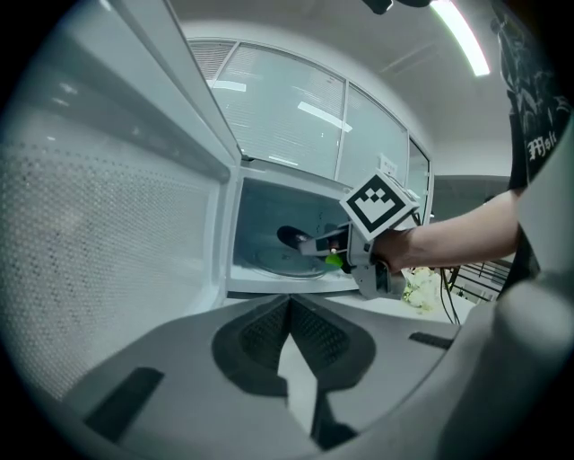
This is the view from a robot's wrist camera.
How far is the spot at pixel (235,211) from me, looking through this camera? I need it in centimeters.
Estimated at 20.5 centimeters.
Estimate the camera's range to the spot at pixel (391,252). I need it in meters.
Roughly 0.149 meters from the viewpoint.
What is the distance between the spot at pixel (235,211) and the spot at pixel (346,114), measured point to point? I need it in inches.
roughly 54.3 inches
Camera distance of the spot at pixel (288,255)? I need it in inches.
It's 15.8 inches away.
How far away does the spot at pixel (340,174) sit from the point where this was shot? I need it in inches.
Roughly 40.4 inches.
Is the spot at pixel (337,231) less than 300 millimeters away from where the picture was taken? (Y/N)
Y
